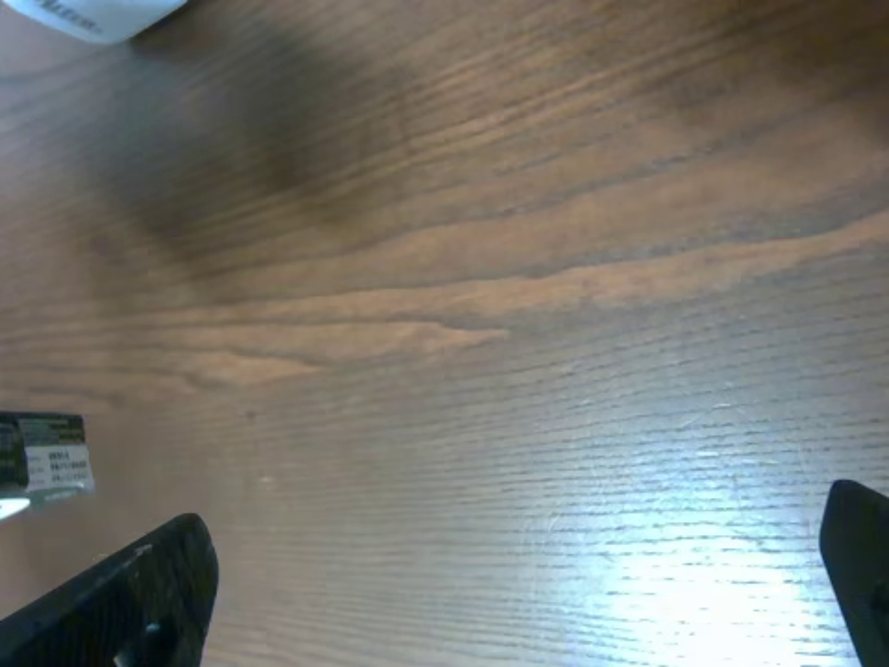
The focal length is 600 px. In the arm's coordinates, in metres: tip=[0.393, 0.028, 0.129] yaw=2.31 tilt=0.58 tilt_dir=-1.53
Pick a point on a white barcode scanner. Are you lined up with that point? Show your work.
White barcode scanner: at (99, 28)
Going straight down, the gripper lands at: (672, 403)
Offset right in the picture ≈ -0.299 m
Offset up in the picture ≈ 0.182 m
Picture right, in the arm's axes = (cos(yaw), sin(yaw)) = (cos(2.31), sin(2.31)) = (-0.674, 0.739)
Picture up, in the arm's axes = (-sin(yaw), cos(yaw)) = (-0.739, -0.674)
Move = offset right × picture right + offset up × picture up = -0.299 × (-0.674, 0.739) + 0.182 × (-0.739, -0.674) = (0.067, -0.344) m
Target = tip + move = (0.393, 0.028) + (0.067, -0.344) = (0.460, -0.316) m
Distance to move = √(0.067² + (-0.344)²) = 0.350 m
Lined up (within 0.02 m)? 0.350 ≥ 0.02, so no
